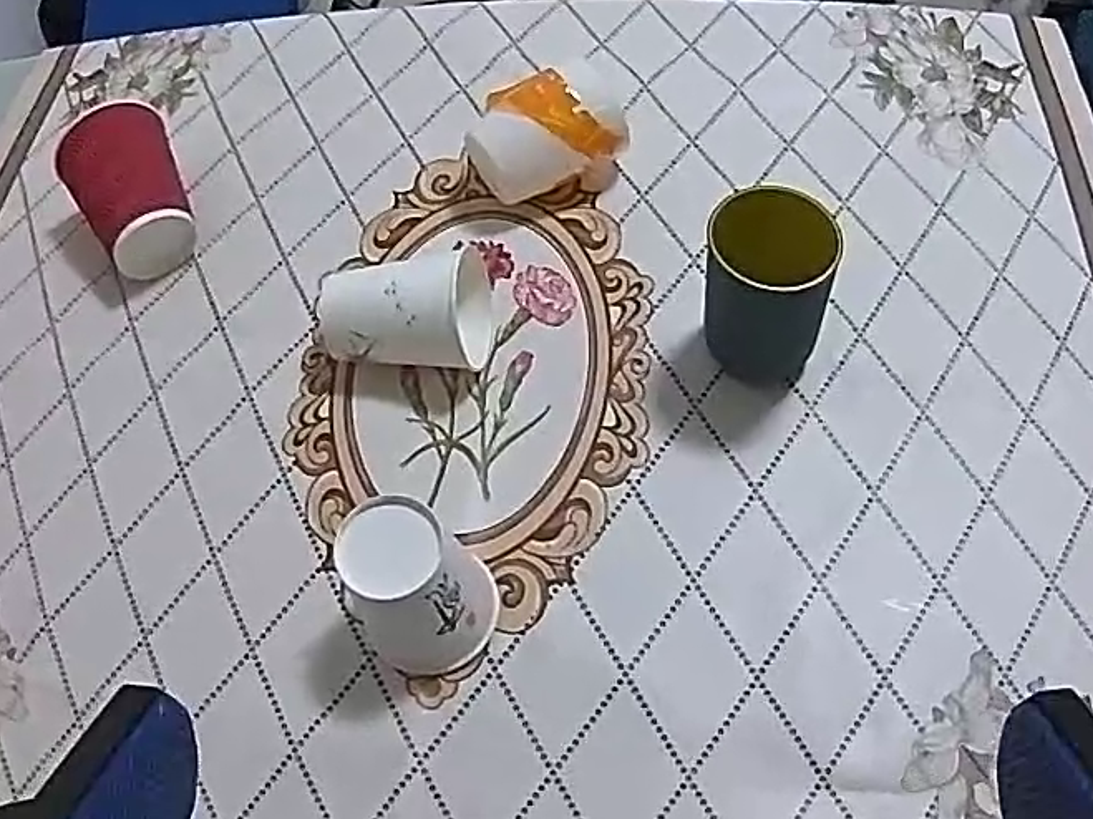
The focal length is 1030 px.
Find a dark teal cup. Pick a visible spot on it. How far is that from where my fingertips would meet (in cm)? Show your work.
Where the fingertips would meet: at (597, 693), depth ≈ 12.9 cm
Dark teal cup: at (752, 297), depth ≈ 52.8 cm
Forward = object depth - fingertip depth = 52.8 - 12.9 = 39.9 cm
Right of the fingertips ≈ 8.4 cm
Down from the fingertips ≈ -9.6 cm
Straight-line distance = √(forward² + right² + down²) = √(39.9² + 8.4² + (-9.6)²) = 41.9 cm
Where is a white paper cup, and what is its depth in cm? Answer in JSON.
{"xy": [430, 312], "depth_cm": 57.0}
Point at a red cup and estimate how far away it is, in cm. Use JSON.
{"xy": [116, 163], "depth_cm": 63.8}
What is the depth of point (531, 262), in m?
0.664
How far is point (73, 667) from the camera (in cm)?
53.5
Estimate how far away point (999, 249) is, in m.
0.655
